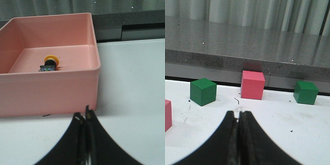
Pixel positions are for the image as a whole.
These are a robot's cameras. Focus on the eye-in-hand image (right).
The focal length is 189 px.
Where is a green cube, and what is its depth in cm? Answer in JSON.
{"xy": [203, 91], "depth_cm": 44.9}
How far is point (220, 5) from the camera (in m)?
1.073
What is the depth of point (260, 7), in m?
1.116
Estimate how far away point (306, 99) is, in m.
0.531
